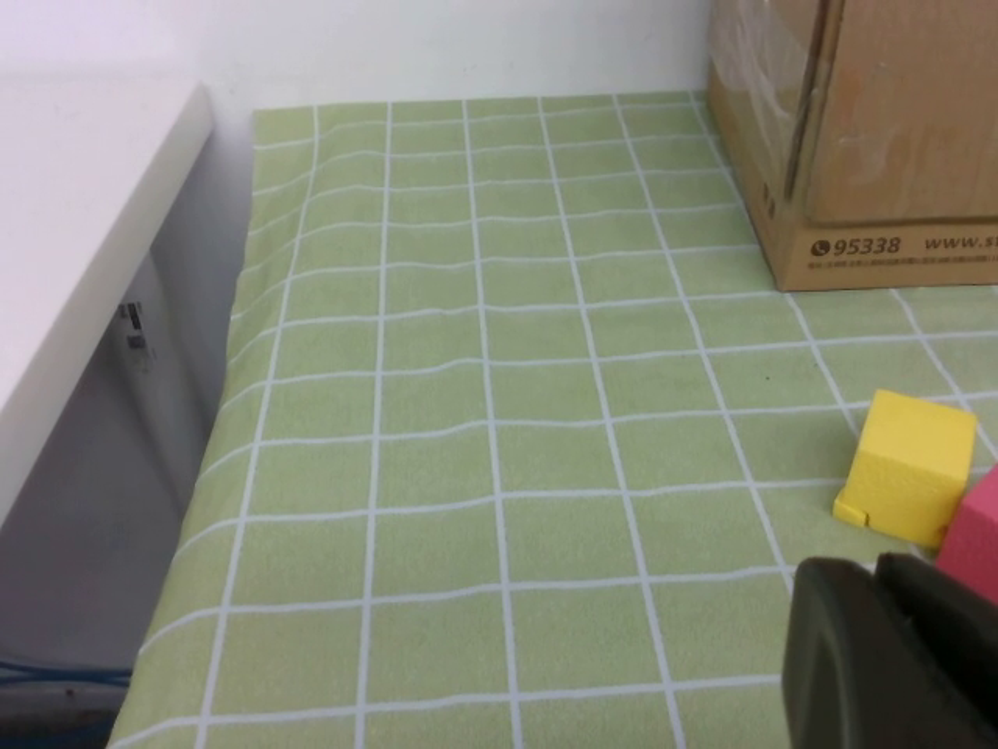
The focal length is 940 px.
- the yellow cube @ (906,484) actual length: 0.049 meters
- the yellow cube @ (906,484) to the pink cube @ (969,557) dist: 0.030 meters
